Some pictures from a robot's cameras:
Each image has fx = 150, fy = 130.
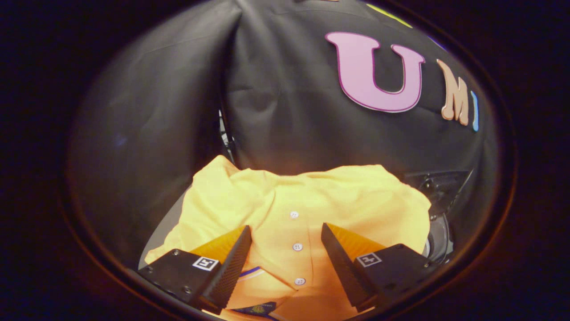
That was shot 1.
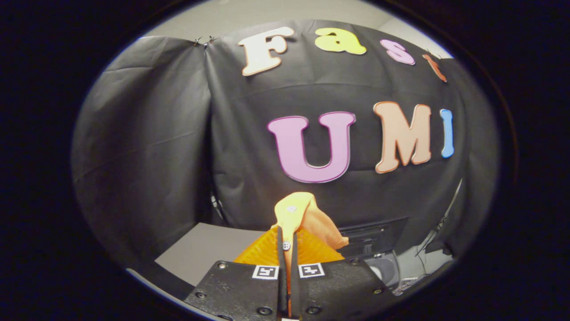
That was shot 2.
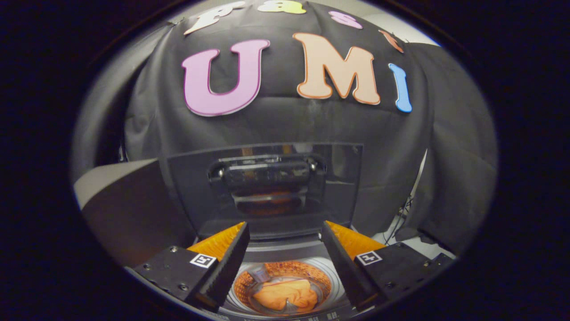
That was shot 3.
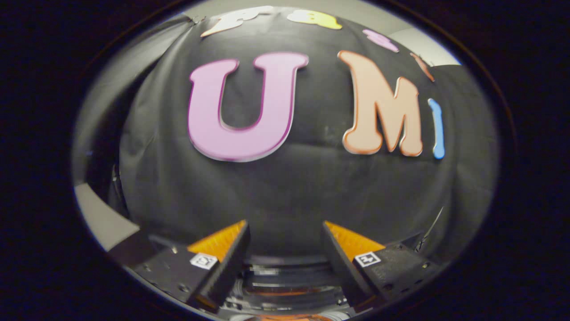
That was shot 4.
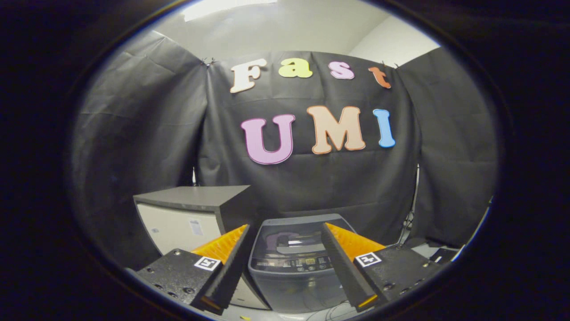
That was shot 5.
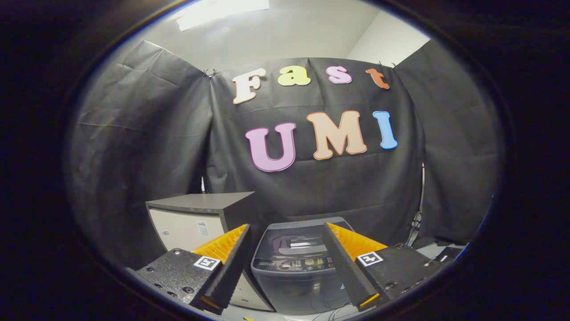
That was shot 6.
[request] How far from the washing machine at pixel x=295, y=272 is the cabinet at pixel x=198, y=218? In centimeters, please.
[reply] It's about 29.9 cm.
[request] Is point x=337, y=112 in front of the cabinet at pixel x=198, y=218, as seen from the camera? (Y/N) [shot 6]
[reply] N
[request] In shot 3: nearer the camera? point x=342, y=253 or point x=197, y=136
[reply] Going with point x=342, y=253.
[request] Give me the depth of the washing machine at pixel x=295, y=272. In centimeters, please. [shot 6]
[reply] 29.1 cm or so.
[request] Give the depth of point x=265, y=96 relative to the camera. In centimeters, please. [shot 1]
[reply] I'd say 36.1 cm.
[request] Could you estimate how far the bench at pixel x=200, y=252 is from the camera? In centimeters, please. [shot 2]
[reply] 30.4 cm.
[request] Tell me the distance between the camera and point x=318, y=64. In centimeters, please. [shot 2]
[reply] The depth is 39.2 cm.
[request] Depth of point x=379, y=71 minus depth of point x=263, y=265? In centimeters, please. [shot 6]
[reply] by 41.7 cm
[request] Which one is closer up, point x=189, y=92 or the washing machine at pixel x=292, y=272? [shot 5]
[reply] It's the washing machine at pixel x=292, y=272.
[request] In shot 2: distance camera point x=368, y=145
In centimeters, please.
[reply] 45.5 cm or so.
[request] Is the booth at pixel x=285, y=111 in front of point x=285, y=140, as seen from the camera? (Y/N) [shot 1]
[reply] Y
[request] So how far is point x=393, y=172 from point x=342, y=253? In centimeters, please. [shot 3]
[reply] Close to 62.2 cm.
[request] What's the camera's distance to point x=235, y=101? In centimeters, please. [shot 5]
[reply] 74.8 cm or so.
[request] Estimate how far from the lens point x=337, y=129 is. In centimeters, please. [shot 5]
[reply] Estimated at 71.5 cm.
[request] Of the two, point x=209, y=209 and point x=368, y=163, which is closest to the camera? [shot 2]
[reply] Point x=368, y=163 sits closer.
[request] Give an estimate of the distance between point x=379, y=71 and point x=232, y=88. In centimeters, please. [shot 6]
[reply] Estimated: 117.9 cm.
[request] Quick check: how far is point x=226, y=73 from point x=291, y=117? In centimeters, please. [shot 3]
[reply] Around 25.7 cm.
